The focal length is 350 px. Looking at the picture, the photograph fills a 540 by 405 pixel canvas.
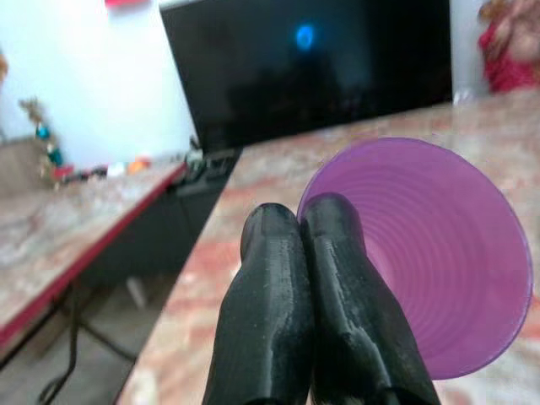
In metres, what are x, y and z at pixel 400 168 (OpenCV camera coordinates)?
(0.050, -0.013, 0.134)

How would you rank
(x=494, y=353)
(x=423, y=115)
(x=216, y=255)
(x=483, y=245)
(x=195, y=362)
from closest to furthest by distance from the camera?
(x=494, y=353) < (x=483, y=245) < (x=195, y=362) < (x=216, y=255) < (x=423, y=115)

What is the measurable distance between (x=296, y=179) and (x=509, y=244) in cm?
53.2

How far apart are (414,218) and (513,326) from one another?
0.054 metres

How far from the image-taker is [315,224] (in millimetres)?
92

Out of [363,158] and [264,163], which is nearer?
[363,158]

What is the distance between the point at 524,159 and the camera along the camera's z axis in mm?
488

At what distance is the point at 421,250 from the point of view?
0.144 m

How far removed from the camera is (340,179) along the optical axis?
0.131 meters

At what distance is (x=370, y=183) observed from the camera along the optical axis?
0.139 metres

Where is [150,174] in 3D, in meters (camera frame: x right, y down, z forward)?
(-0.335, -0.073, 0.923)

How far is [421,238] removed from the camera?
0.471 feet

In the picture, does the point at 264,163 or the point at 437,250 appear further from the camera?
the point at 264,163

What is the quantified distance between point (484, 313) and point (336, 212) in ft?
0.208

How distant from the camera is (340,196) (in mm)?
106

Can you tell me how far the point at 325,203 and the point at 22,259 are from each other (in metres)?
0.614

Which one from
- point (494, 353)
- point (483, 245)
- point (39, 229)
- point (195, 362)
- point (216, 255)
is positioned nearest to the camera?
point (494, 353)

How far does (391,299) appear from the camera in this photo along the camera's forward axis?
0.213 feet

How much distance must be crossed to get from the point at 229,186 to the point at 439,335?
0.594 m

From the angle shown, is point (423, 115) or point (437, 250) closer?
point (437, 250)

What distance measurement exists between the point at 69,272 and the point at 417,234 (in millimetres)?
499

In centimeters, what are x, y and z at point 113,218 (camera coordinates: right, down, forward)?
(-30.3, 3.2, 64.0)

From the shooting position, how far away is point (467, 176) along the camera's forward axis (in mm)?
122
